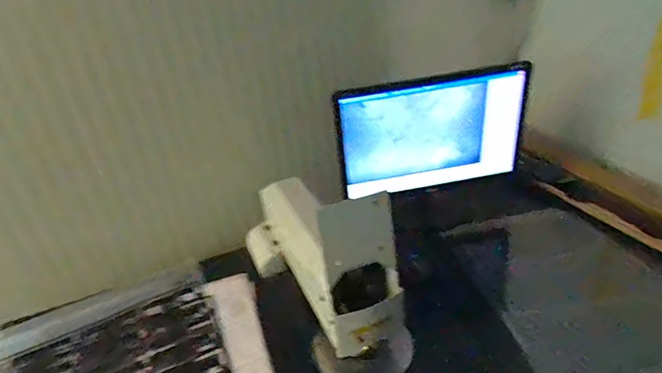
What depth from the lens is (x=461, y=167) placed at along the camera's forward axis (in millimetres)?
1065

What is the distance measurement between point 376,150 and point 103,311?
74.1 cm

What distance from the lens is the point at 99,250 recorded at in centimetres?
112.0

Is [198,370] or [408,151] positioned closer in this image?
[198,370]

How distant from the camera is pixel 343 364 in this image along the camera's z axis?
739mm

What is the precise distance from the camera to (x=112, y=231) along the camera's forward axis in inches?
44.01

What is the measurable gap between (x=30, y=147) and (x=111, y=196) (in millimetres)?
207

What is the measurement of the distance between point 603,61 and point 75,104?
124.9 centimetres

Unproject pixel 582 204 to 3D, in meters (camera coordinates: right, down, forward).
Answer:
(0.648, 0.048, 1.088)

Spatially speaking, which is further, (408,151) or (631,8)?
(408,151)

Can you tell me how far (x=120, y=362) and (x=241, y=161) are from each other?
0.622 meters

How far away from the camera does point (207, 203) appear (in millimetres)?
1223

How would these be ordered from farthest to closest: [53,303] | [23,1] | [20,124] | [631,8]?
[53,303]
[20,124]
[23,1]
[631,8]

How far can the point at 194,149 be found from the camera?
119.6 cm

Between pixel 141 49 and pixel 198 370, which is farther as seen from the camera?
pixel 141 49

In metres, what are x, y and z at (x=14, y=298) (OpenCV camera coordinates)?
(-0.802, 0.283, 1.072)

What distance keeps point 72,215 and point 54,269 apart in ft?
0.514

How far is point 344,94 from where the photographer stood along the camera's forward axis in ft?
3.119

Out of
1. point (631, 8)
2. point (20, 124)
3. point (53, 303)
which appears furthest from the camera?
point (53, 303)

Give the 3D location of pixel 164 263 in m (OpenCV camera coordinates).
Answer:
(-0.461, 0.214, 1.170)

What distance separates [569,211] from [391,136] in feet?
1.643

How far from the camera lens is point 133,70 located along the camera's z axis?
3.485ft

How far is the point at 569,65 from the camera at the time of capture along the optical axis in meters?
1.109
